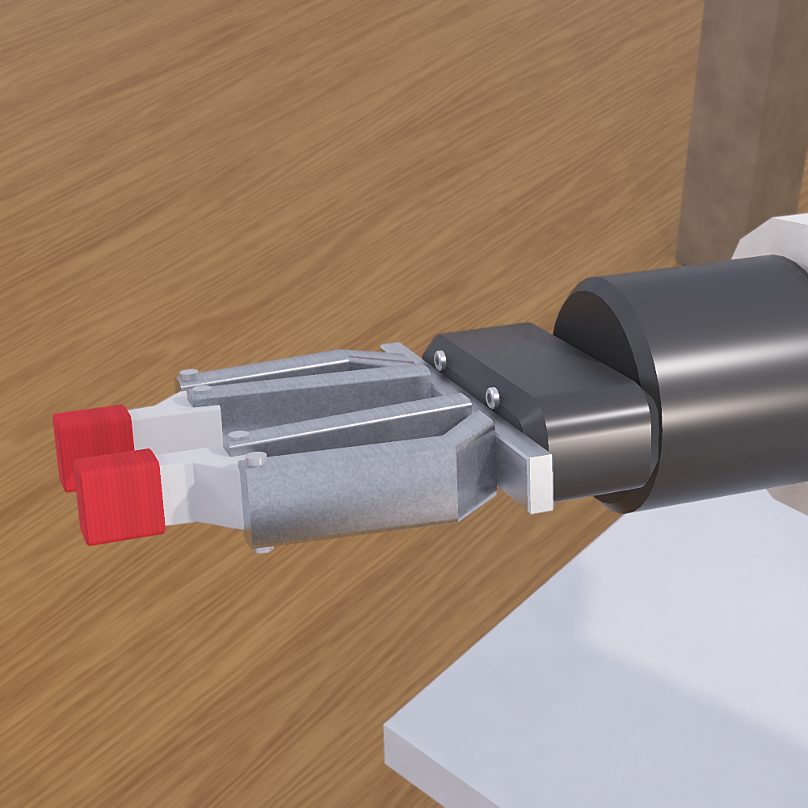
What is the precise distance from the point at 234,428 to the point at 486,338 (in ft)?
0.222

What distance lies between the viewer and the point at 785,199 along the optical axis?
198.8 cm

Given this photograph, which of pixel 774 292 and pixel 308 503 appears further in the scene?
pixel 774 292

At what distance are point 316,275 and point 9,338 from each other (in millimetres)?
395

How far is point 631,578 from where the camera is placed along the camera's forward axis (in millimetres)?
719

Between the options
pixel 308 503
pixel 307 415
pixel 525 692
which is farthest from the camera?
pixel 525 692

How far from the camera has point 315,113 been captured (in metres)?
2.363

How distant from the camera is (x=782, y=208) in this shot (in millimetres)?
1991

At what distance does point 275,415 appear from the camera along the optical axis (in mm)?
373

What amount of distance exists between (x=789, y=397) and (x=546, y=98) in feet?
6.818

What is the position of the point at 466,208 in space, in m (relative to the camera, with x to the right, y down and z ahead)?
(0.086, -0.268, 2.152)

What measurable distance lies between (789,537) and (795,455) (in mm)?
374

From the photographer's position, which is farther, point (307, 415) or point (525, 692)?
point (525, 692)

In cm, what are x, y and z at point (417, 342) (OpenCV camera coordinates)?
(1.6, -7.4, 191.6)

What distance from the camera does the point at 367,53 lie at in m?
2.512

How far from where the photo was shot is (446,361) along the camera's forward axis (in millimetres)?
387

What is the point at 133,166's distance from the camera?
88.56 inches

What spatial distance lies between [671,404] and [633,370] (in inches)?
0.47

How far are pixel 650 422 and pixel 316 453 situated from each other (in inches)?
3.00

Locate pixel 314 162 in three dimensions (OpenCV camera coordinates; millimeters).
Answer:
(-128, -346, 2251)

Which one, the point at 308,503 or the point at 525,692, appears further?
the point at 525,692

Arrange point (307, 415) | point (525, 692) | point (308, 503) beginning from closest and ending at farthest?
point (308, 503)
point (307, 415)
point (525, 692)

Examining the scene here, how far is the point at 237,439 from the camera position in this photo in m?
0.335
